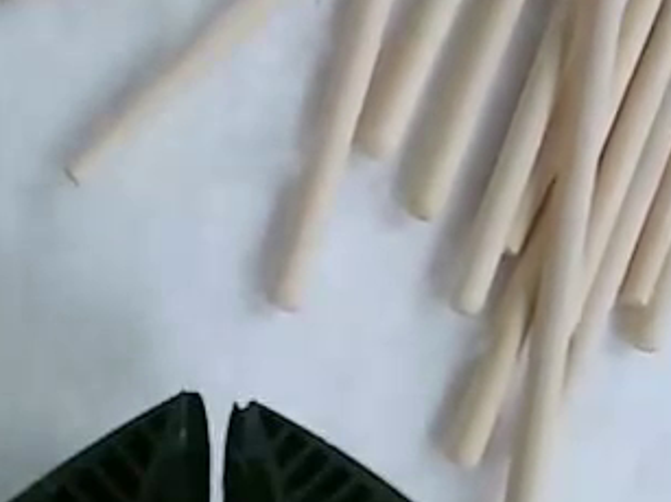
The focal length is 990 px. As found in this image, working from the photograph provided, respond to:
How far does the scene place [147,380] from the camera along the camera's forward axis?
0.490 ft

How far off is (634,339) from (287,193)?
0.233 ft

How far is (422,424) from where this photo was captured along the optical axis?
0.550 feet

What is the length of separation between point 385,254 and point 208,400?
3.9cm

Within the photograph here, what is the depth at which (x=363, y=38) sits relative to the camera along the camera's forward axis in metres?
0.164

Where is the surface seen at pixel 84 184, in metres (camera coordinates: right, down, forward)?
(-0.038, -0.010, 0.148)

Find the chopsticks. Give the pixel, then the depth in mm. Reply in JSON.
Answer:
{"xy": [551, 127], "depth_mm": 176}

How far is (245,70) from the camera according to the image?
0.522ft

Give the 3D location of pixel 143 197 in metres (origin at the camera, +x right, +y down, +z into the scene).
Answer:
(-0.030, -0.008, 0.151)

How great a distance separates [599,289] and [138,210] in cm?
8.2

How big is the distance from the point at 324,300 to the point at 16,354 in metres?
0.050

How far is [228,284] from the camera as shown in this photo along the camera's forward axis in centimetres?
15.6

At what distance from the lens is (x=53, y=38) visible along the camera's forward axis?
0.484 ft

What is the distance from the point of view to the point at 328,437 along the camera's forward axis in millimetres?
161

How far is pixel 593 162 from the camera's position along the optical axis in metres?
0.174
